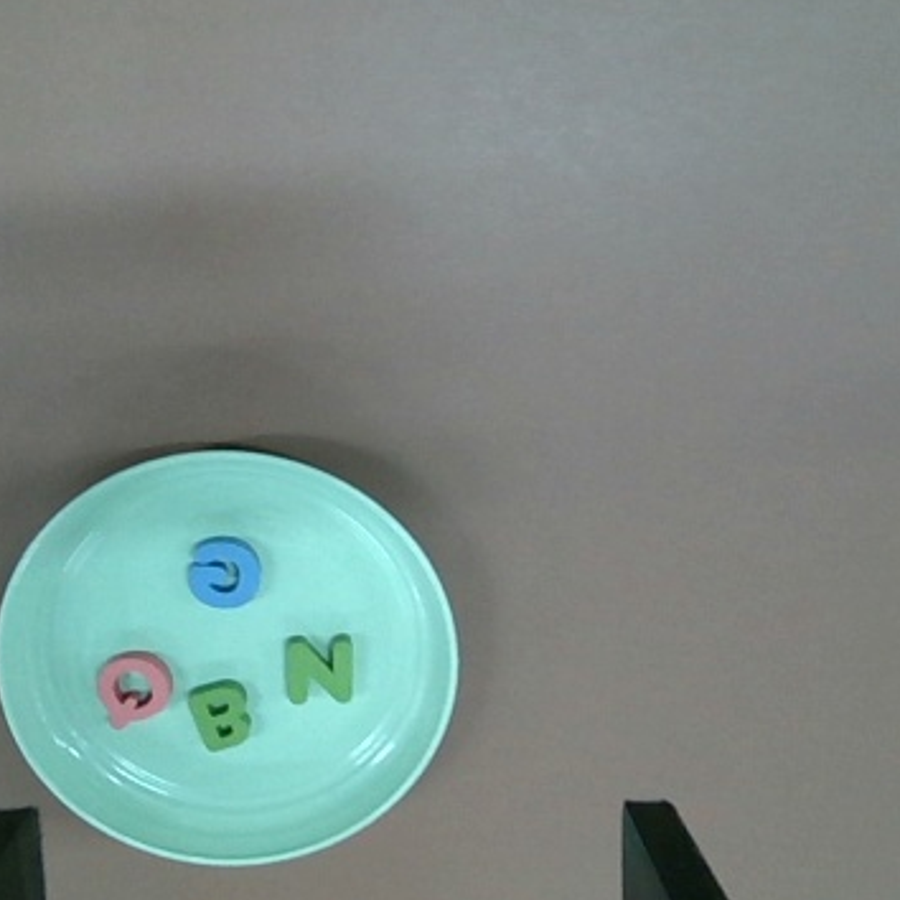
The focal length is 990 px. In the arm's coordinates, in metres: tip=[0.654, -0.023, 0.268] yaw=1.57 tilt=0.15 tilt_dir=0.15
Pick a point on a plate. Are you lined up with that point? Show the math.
Plate: at (230, 644)
Where the gripper would land: (351, 438)
Error right in the picture ≈ -0.057 m
Error up in the picture ≈ -0.094 m
Picture right, in the arm's axes = (cos(yaw), sin(yaw)) = (cos(1.57), sin(1.57)) = (0.001, 1.000)
Picture up, in the arm's axes = (-sin(yaw), cos(yaw)) = (-1.000, 0.001)
Move = error right · picture right + error up · picture up = -0.057 · (0.001, 1.000) + (-0.094) · (-1.000, 0.001) = (0.094, -0.057) m
Goal = tip + move = (0.654, -0.023) + (0.094, -0.057) = (0.748, -0.080) m
Length of the move = √(0.094² + (-0.057)²) = 0.110 m
Lined up (within 0.02 m)? 0.110 ≥ 0.02, so no
